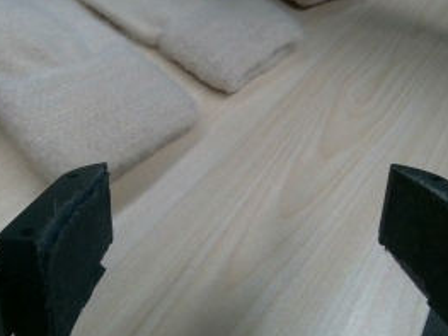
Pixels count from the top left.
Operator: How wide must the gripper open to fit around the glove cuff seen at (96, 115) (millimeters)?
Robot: roughly 77 mm
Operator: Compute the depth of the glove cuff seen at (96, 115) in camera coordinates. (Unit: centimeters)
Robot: It's about 16.0 cm away.
